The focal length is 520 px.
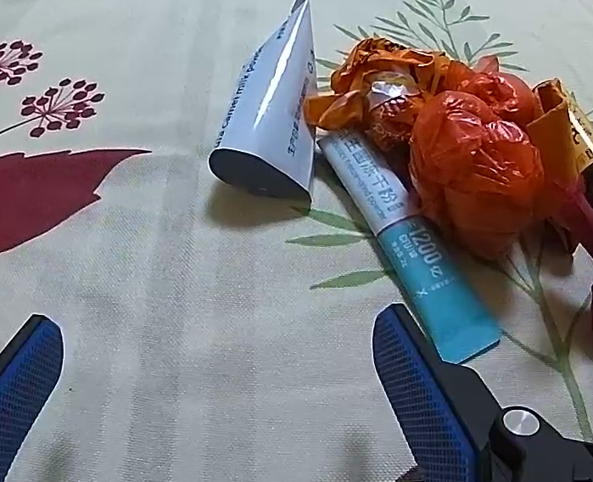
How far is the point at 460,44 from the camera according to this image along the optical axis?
26.7 cm

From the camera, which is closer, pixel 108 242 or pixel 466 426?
pixel 466 426

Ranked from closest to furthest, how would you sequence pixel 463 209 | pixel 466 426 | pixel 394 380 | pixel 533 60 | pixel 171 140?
pixel 466 426 < pixel 394 380 < pixel 463 209 < pixel 171 140 < pixel 533 60

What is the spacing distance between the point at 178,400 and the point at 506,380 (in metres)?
0.096

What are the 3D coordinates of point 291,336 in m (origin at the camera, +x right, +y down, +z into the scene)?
(-0.001, 0.028, 0.152)

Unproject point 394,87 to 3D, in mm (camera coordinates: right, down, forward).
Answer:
(35, -53, 175)

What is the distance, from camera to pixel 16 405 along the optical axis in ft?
0.284

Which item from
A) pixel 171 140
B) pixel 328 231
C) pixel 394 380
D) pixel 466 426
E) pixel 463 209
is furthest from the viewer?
pixel 171 140

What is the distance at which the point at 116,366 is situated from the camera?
14.0 cm

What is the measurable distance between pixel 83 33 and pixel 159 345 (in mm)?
197

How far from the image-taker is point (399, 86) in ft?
0.579

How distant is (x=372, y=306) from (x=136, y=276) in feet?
0.245

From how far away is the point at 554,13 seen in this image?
31.7 centimetres

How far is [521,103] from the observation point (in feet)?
0.541

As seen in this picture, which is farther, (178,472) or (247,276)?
(247,276)

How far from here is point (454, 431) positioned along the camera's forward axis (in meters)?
0.082

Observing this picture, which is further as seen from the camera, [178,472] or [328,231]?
[328,231]

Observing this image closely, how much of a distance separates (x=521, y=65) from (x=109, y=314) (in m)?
0.244

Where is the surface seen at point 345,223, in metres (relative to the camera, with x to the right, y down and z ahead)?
(0.017, -0.006, 0.180)

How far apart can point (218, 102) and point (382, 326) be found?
0.137 meters

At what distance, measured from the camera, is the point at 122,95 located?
0.218 meters

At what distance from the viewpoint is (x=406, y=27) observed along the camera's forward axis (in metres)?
0.273

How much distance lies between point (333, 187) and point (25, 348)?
125 millimetres
